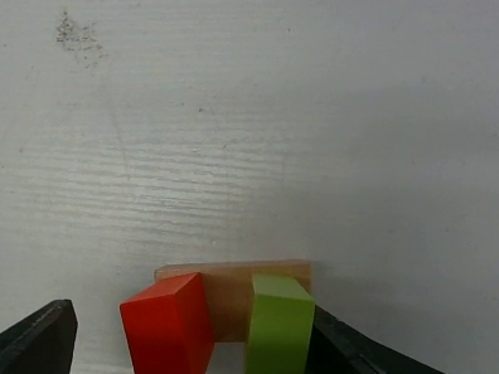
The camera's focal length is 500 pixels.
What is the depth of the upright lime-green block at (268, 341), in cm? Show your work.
Physical size ≈ 1.3 cm
Edge pixels: (247, 339), (308, 346)
Size in pixels = √((308 − 247)² + (346 − 339)²) = 61 px
Depth = focal length × physical size / size in pixels = 500 × 1.3 / 61 = 10.7 cm
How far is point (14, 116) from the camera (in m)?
0.19
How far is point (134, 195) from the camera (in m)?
0.18
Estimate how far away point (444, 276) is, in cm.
17.0
